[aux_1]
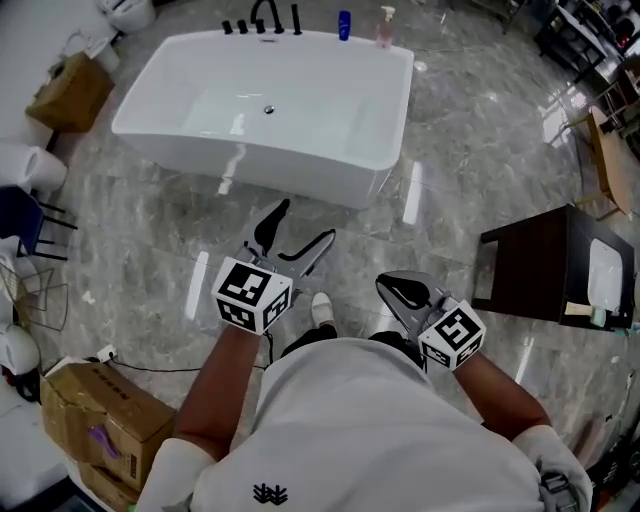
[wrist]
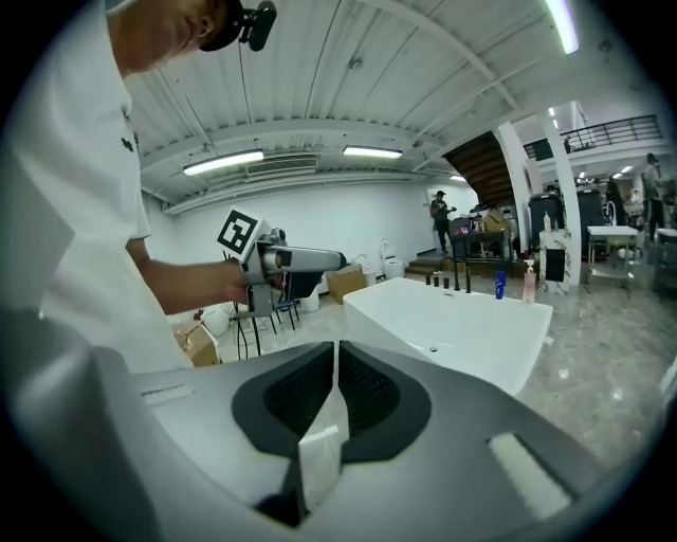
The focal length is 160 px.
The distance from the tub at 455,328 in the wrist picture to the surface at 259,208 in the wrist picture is 3.74 m.
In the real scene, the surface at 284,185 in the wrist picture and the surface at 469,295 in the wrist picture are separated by 3.30 m, point to point.
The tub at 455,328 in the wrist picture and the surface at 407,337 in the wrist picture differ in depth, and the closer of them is the tub at 455,328 in the wrist picture.
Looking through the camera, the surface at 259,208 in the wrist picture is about 3.11 m away.
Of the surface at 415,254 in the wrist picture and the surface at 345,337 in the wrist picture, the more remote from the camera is the surface at 415,254 in the wrist picture.
